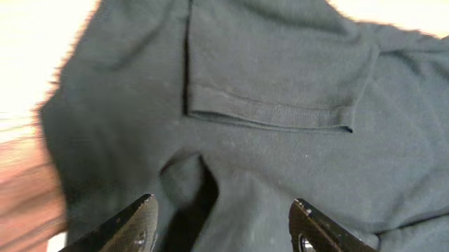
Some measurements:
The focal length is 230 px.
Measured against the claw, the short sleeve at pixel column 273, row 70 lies right.
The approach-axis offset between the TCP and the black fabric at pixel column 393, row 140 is 0.127 m.
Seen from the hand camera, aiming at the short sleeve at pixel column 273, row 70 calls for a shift up.
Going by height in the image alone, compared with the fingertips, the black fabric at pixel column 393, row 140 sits higher.
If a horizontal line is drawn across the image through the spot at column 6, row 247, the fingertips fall above it.
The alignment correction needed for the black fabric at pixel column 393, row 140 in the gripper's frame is 0.168 m right and 0.039 m down.
